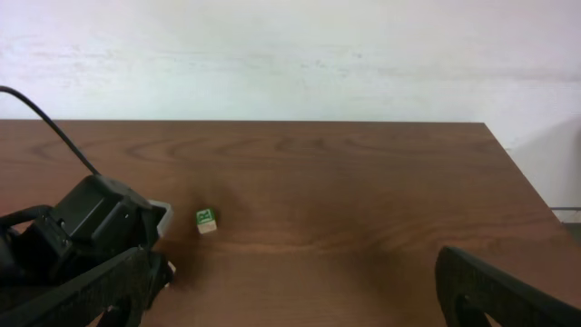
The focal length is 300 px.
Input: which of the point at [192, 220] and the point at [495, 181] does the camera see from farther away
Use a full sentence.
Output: Of the point at [192, 220] and the point at [495, 181], the one with the larger depth is the point at [495, 181].
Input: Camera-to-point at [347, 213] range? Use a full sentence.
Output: Along the camera's viewing axis, the point at [347, 213] is 56.9 centimetres out.
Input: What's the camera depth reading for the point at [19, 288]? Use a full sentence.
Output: The point at [19, 288] has a depth from the camera of 21.8 centimetres.
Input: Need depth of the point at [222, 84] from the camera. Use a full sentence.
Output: Along the camera's viewing axis, the point at [222, 84] is 68.4 centimetres out.
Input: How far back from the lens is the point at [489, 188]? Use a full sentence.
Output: Judging by eye, the point at [489, 188] is 63.3 centimetres from the camera.
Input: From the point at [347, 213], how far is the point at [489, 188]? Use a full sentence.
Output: The vector from the point at [347, 213] to the point at [489, 188] has a length of 33.1 centimetres.
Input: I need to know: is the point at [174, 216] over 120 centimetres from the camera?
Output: No
